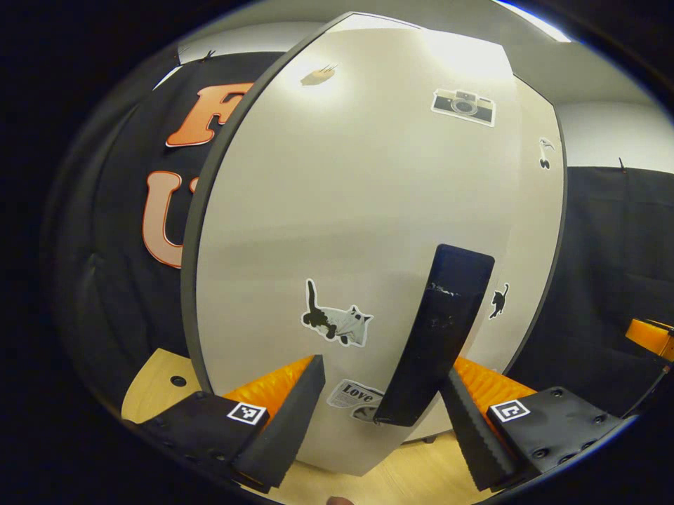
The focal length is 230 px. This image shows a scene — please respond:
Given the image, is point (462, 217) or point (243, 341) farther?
point (243, 341)

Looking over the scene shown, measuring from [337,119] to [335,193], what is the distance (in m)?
0.069

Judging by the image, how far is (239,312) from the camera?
0.573 ft

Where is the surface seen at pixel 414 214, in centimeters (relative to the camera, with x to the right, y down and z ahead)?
(4.7, -2.7, 13.1)

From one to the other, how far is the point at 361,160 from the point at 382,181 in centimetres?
2.3

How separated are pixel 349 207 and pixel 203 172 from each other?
14.4 centimetres

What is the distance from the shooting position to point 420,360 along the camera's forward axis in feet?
0.347

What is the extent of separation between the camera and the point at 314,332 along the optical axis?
0.158m

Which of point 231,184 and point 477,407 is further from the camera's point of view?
point 231,184

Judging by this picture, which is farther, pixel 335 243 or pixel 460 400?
pixel 335 243

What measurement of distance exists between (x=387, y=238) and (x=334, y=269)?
0.042m

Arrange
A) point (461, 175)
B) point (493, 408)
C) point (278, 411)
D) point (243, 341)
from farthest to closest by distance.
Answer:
point (243, 341)
point (461, 175)
point (278, 411)
point (493, 408)

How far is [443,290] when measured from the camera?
99 millimetres

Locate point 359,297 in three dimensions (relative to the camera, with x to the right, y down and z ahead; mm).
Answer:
(15, 34, 146)

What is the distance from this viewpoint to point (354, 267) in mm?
145

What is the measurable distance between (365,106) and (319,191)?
0.084 m

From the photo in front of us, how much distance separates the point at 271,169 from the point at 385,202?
91 mm

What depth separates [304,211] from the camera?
5.94 inches

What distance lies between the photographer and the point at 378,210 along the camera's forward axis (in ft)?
0.450

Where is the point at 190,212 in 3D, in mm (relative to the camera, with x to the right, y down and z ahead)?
(-137, -42, 172)

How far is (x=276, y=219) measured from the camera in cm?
15.7

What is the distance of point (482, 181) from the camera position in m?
0.117

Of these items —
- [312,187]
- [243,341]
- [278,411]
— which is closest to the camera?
[278,411]
